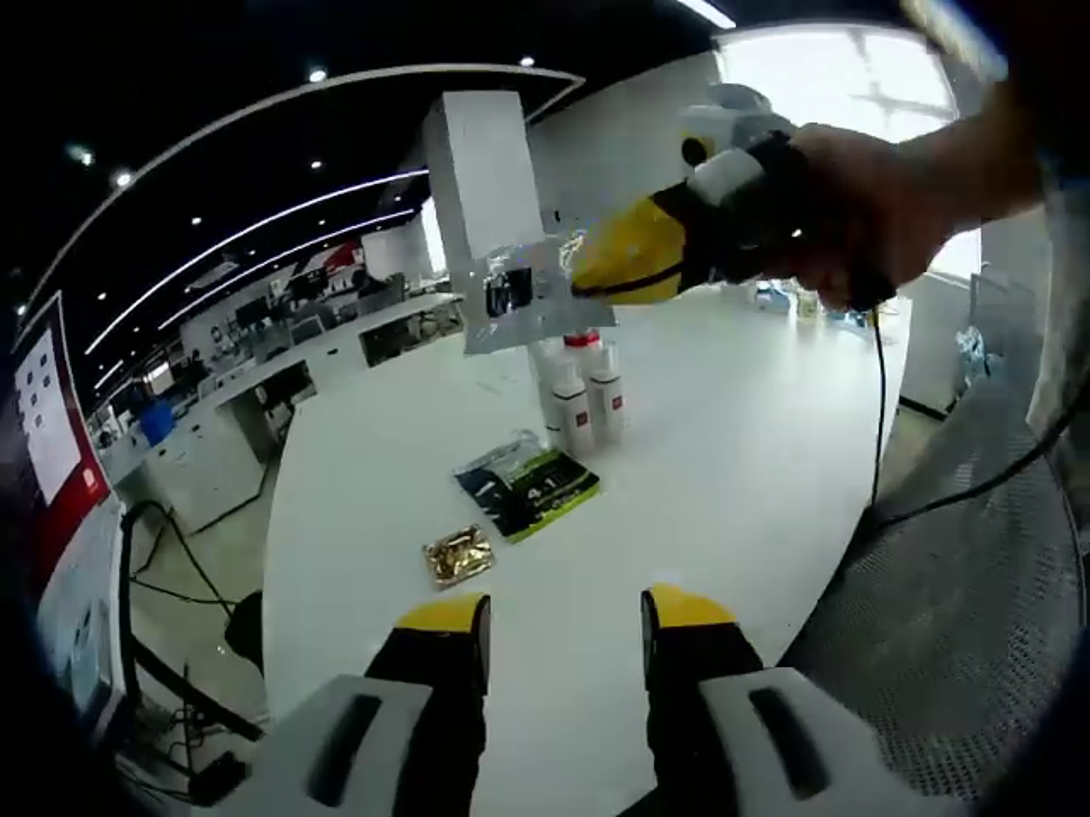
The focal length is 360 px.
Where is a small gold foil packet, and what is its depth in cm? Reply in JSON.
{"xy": [457, 554], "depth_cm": 31.5}
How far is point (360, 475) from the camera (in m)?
0.47
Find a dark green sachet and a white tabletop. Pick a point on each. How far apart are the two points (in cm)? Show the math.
Dark green sachet: pixel (532, 485), depth ≈ 38.1 cm
White tabletop: pixel (716, 460), depth ≈ 36.8 cm
Difference in the image plane ≈ 20.3 cm
Depth difference = 38.1 - 36.8 = 1.3 cm
Total distance = √(difference in the image plane² + depth difference²) = √(20.3² + 1.3²) = 20.3 cm
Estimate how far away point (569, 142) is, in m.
2.66
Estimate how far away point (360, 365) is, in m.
2.07
